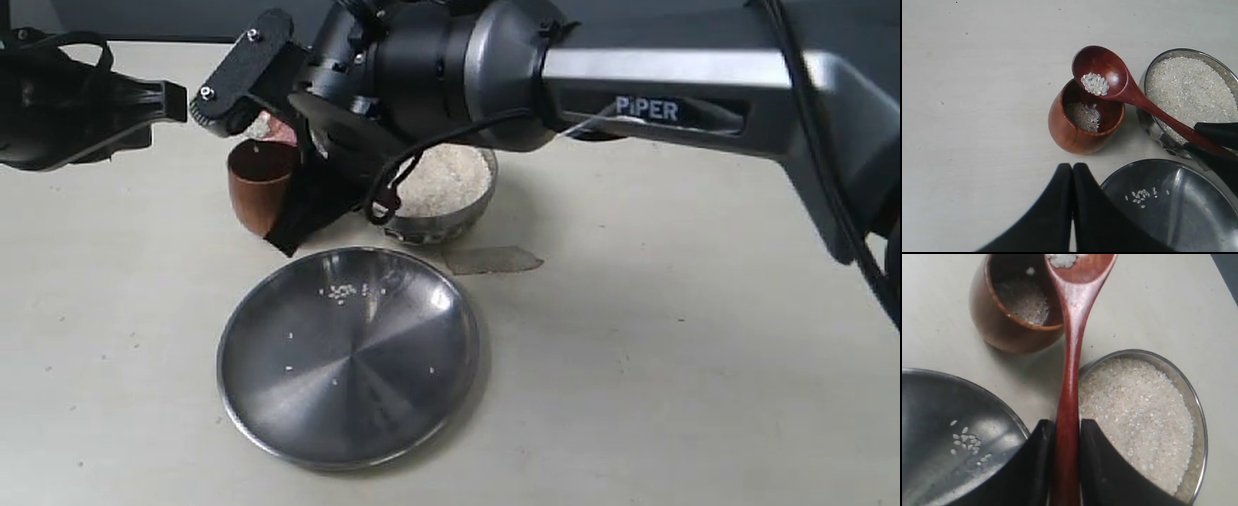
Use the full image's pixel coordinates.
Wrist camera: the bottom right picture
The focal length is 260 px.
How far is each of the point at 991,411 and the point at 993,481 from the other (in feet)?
0.452

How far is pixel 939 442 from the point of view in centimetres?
18.9

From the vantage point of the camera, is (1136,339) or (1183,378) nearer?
(1183,378)

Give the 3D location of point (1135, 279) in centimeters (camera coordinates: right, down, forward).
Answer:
(7.8, -10.6, 30.6)

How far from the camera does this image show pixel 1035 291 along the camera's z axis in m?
0.210

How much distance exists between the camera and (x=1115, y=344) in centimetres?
27.7

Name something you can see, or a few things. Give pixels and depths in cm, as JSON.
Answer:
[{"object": "steel bowl", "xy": [1197, 411], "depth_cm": 22.2}, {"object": "reddish-brown spoon", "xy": [1071, 353], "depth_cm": 11.2}]

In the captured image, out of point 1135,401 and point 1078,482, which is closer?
point 1078,482

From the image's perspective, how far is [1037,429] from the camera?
0.103 metres

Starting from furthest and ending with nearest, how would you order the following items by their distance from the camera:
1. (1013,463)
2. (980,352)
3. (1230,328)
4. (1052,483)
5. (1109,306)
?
1. (1230,328)
2. (1109,306)
3. (980,352)
4. (1052,483)
5. (1013,463)

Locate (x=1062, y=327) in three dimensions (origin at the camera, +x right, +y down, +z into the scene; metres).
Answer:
(-0.004, -0.026, 0.163)

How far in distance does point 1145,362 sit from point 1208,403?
16.4 centimetres

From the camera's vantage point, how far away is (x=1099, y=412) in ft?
0.611

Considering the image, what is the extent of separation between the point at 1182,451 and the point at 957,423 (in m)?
0.180

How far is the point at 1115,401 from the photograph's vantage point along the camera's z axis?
7.72 inches

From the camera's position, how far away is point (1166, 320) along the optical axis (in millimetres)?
317

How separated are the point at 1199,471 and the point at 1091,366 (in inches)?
5.07

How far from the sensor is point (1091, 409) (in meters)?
0.184
